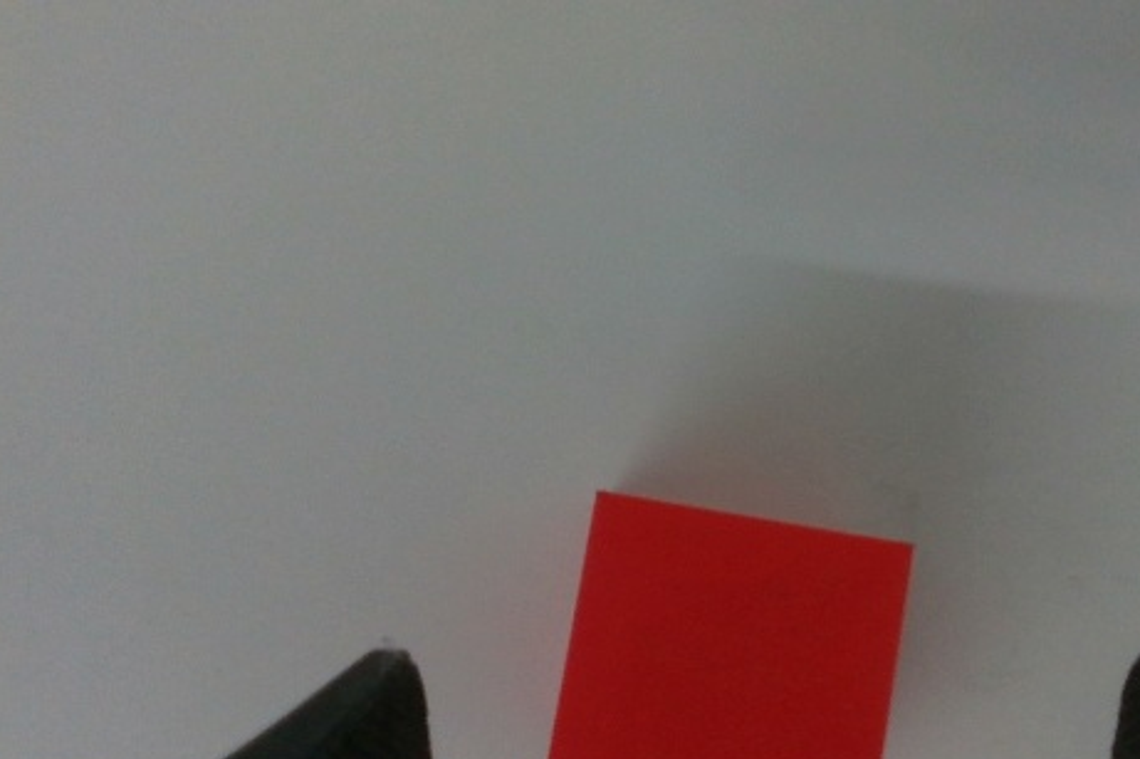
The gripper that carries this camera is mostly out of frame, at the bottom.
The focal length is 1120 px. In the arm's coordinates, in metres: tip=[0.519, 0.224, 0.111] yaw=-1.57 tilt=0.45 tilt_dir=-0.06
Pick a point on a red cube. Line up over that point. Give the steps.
Red cube: at (725, 678)
Going straight down, the gripper lands at: (737, 684)
Error right in the picture ≈ -0.002 m
Error up in the picture ≈ 0.001 m
Picture right, in the arm's axes = (cos(yaw), sin(yaw)) = (cos(-1.57), sin(-1.57)) = (0.001, -1.000)
Picture up, in the arm's axes = (-sin(yaw), cos(yaw)) = (1.000, 0.001)
Move = error right × picture right + error up × picture up = -0.002 × (0.001, -1.000) + 0.001 × (1.000, 0.001) = (0.001, 0.002) m
Goal = tip + move = (0.519, 0.224) + (0.001, 0.002) = (0.520, 0.226) m
Distance to move = √(0.001² + 0.002²) = 0.002 m
Lined up before moving (within 0.02 m)? 0.002 < 0.02, so yes
